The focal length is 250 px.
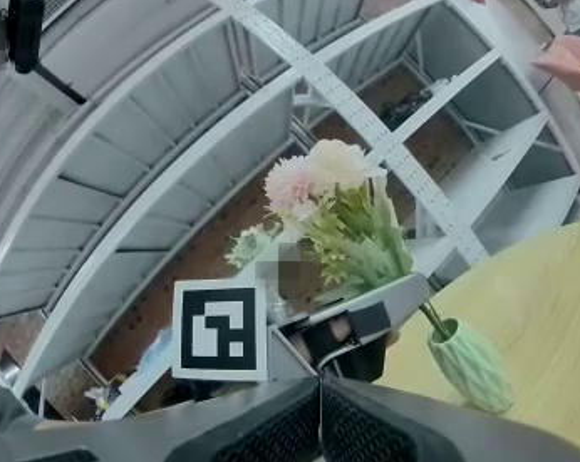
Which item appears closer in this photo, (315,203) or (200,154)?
(315,203)

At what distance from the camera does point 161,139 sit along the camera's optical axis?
1.27 metres

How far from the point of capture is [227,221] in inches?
56.66

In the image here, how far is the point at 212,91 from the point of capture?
125.6 centimetres

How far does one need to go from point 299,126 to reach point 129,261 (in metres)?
1.09

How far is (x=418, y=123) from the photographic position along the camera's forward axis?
0.86m

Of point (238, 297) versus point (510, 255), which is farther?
point (510, 255)

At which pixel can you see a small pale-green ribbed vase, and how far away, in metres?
(470, 367), 0.159 metres

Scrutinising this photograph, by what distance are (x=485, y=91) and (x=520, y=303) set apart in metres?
1.58

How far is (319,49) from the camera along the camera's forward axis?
4.926 ft

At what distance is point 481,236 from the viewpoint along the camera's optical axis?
1.31 metres

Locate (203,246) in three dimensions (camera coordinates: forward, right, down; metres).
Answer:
(1.429, -0.492, 0.085)

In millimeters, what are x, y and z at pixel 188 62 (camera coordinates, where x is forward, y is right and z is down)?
(964, -437, -709)

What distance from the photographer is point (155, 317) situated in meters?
1.39

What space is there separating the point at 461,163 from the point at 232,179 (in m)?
1.41

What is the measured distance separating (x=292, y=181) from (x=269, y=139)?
3.667 feet

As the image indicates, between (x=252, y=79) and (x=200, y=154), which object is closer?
(x=200, y=154)

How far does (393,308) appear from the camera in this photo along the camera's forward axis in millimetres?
155
